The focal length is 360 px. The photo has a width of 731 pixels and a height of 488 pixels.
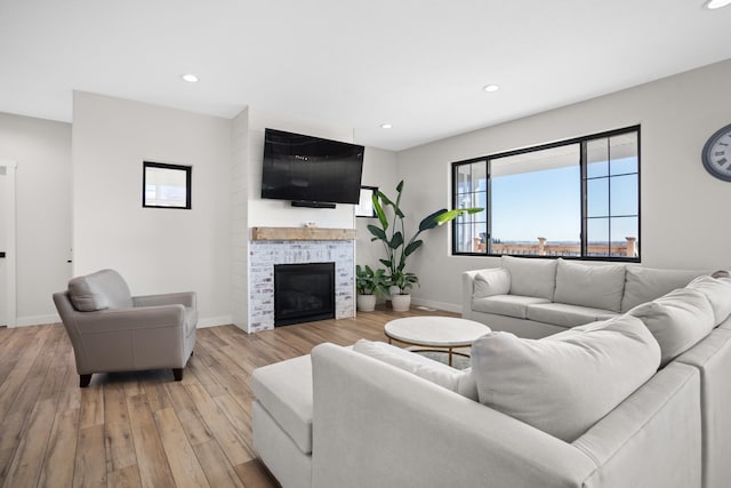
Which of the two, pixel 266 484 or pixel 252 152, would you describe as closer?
pixel 266 484

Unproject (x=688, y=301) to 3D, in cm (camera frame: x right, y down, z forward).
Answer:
(131, 23, 148)

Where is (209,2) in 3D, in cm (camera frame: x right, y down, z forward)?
(-99, -154, 233)

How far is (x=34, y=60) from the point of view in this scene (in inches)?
122

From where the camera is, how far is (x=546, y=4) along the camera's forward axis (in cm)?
234

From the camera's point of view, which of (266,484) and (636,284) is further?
(636,284)

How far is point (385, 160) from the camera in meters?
6.26

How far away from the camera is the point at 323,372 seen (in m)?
1.25

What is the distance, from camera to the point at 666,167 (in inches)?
135

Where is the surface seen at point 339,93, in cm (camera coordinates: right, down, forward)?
(-27, -158, 383)

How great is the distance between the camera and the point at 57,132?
463 centimetres

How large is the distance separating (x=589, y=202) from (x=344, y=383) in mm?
4048

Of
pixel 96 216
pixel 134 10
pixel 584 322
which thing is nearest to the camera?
pixel 134 10

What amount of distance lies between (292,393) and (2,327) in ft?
16.4

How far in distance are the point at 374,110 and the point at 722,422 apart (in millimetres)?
3949

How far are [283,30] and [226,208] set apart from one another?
8.51 feet

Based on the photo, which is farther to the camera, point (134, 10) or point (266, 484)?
point (134, 10)

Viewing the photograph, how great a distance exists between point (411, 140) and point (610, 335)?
494 centimetres

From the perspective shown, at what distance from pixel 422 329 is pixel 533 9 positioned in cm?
231

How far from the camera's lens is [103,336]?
2680 millimetres

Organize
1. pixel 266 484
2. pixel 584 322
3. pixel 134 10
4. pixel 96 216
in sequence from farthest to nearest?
pixel 96 216 > pixel 584 322 > pixel 134 10 > pixel 266 484

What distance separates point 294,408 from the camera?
1.44 meters

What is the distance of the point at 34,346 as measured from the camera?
12.0ft
